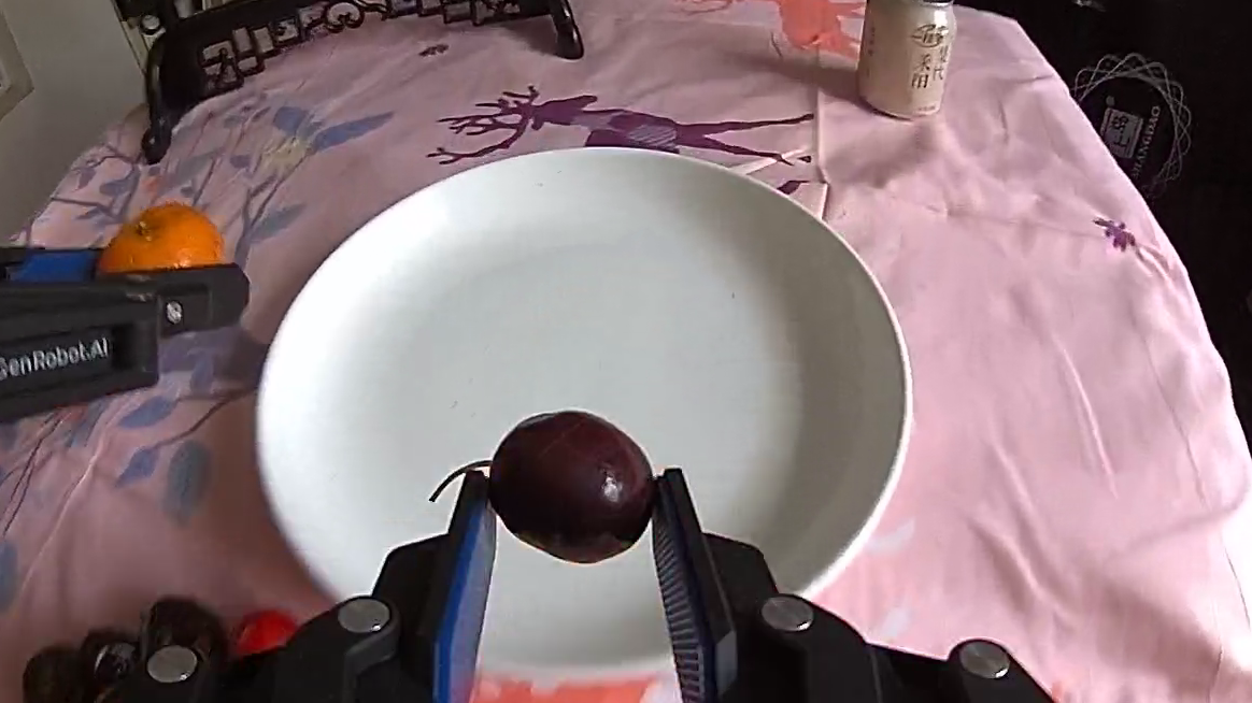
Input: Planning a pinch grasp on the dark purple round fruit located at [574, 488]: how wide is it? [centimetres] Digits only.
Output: 2.9
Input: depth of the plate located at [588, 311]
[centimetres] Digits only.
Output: 29.8
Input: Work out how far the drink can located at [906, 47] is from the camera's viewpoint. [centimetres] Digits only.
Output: 36.5
